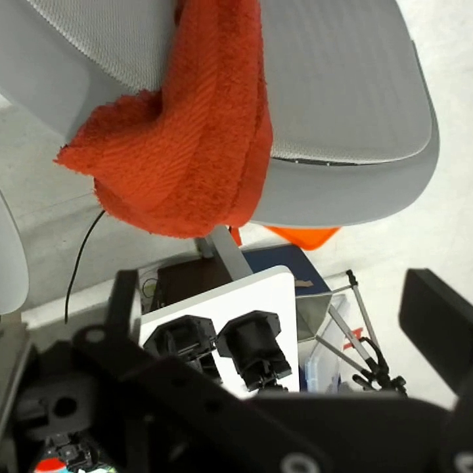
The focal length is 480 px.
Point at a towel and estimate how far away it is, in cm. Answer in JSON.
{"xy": [194, 144], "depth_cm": 27.5}
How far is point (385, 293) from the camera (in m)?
2.188
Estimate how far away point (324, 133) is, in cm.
38.5
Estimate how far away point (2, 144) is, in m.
1.266
